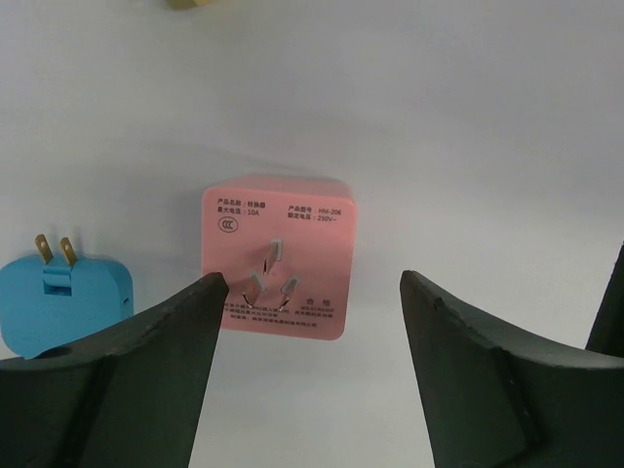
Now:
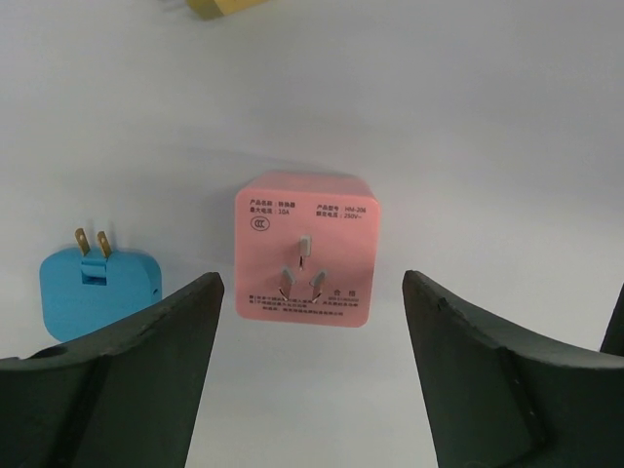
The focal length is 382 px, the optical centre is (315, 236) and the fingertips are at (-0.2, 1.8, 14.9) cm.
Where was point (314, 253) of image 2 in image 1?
[285, 258]
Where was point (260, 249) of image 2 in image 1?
[228, 252]
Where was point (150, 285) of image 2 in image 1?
[120, 294]
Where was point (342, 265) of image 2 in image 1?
[316, 271]
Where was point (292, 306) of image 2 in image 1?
[261, 315]
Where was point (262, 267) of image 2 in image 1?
[230, 272]
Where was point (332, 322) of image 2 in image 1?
[306, 333]
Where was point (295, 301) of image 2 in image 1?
[265, 310]
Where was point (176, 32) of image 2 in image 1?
[147, 23]
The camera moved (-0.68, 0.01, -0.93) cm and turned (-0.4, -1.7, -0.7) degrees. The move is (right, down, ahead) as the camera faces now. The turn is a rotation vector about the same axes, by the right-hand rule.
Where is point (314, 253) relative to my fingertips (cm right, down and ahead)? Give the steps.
Same point in image 1: (285, 258)
Lens distortion: small
Corrected for the turn = (285, 258) rotated by (0.4, 1.7, 0.7) degrees = (296, 255)
Shift in x = 296 - 314 = -18 px
Pixels from centre = 296 - 315 = -19 px
Depth = (focal length · move right - pixels from centre · move ahead) / shift = (382 · (-0.68) - (-19) · (-0.93)) / (-18) = (-259.76 - 17.67) / (-18) = -277.43 / (-18) = 15.4 cm
Right of the camera = (x - centre x) · depth / focal length = (314 - 315) · 15.4 / 382 = 0.0 cm
Down from the camera = (y - centre y) · depth / focal length = (253 - 236) · 15.4 / 382 = 0.7 cm
From the fingertips = (right, down, depth) - fingertips = (0.0, 0.7, 15.4) - (-0.2, 1.8, 14.9) = (0.2, -1.1, 0.5) cm
Between the fingers? maybe
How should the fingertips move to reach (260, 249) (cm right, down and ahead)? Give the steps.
Same point in image 1: (228, 252)
Lens distortion: small
Corrected for the turn = (228, 252) rotated by (0.4, 1.7, 0.7) degrees = (240, 248)
Shift in x = 240 - 260 = -20 px
Pixels from centre = 240 - 315 = -75 px
Depth = (focal length · move right - pixels from centre · move ahead) / shift = (382 · (-0.68) - (-75) · (-0.93)) / (-20) = (-259.76 - 69.75) / (-20) = -329.51 / (-20) = 16.5 cm
Right of the camera = (x - centre x) · depth / focal length = (260 - 315) · 16.5 / 382 = -2.4 cm
Down from the camera = (y - centre y) · depth / focal length = (249 - 236) · 16.5 / 382 = 0.6 cm
From the fingertips = (right, down, depth) - fingertips = (-2.4, 0.6, 16.5) - (-0.2, 1.8, 14.9) = (-2.2, -1.2, 1.6) cm
Between the fingers? no
